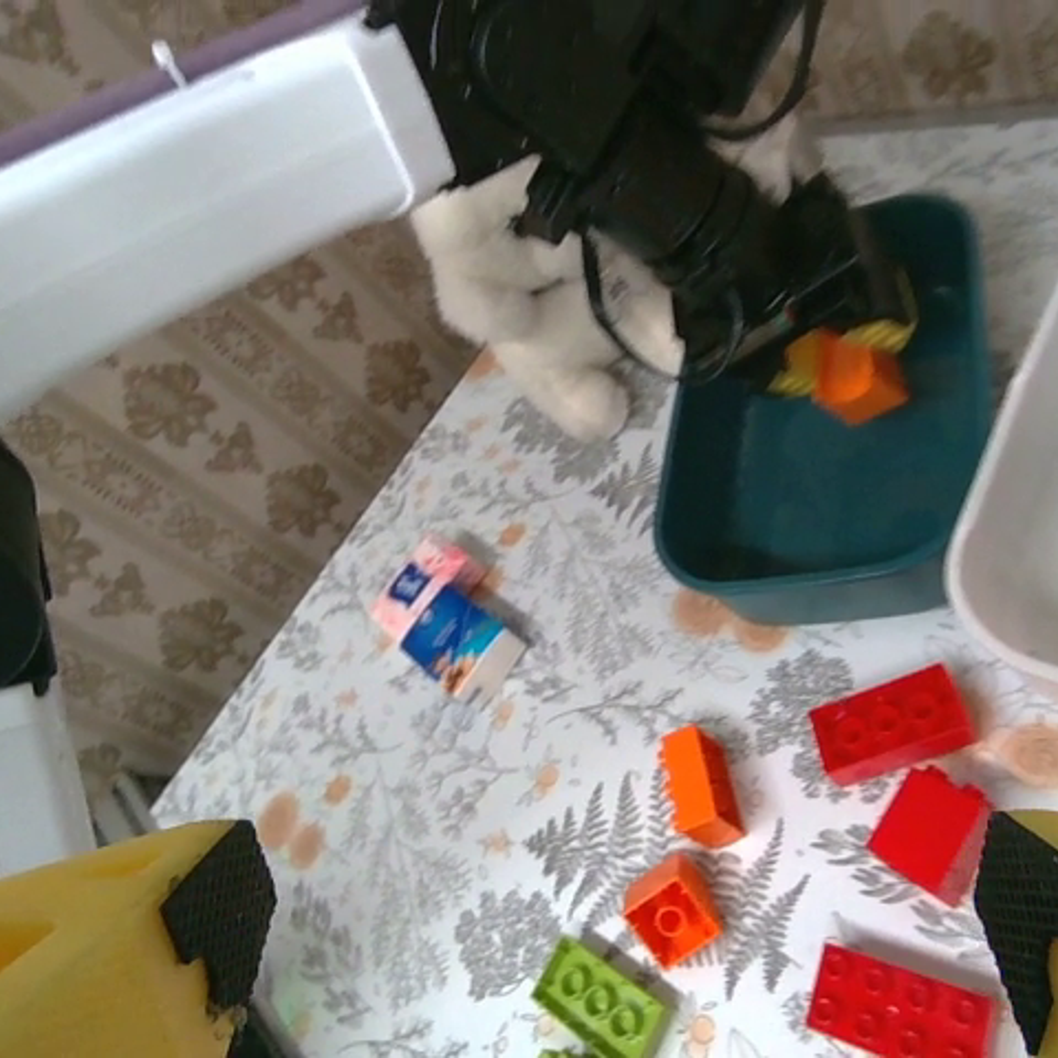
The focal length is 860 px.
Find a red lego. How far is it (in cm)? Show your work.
Location: (884, 728)
Edges: (820, 753), (964, 701)
Size in the image = √((964 - 820)² + (753 - 701)²) = 153 px
Physical size ≈ 6.4 cm
Distance from the camera = focal length · physical size / size in the image = 860 · 6.4 / 153 = 36.0 cm
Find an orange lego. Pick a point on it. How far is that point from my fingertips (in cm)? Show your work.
Where the fingertips would meet: pixel (625, 856), depth ≈ 9.3 cm
Orange lego: pixel (693, 761), depth ≈ 39.7 cm
Ahead = object depth - fingertip depth = 39.7 - 9.3 = 30.4 cm
Right of the fingertips ≈ 3.5 cm
Down from the fingertips ≈ 7.2 cm
Distance = √(ahead² + right² + down²) = √(30.4² + 3.5² + 7.2²) = 31.4 cm
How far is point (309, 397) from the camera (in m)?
0.736
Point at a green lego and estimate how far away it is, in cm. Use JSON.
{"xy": [580, 990], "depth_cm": 38.6}
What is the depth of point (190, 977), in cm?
7.8
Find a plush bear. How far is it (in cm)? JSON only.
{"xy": [512, 292], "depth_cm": 51.7}
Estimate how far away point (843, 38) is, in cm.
62.9
